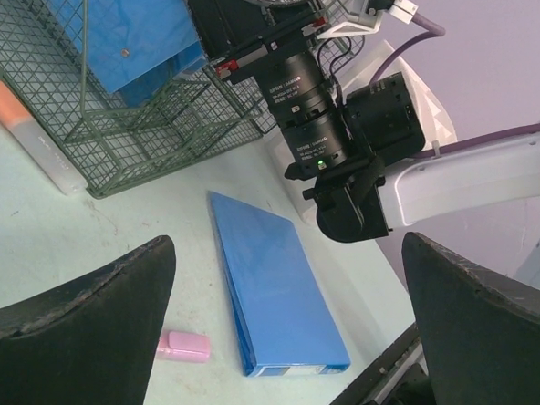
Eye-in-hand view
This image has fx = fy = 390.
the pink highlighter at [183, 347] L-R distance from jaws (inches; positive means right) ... -3.5
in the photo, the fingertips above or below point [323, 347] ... above
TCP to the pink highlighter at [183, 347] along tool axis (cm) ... 2.8
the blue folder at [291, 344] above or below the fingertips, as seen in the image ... below
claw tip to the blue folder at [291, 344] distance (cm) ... 30.9
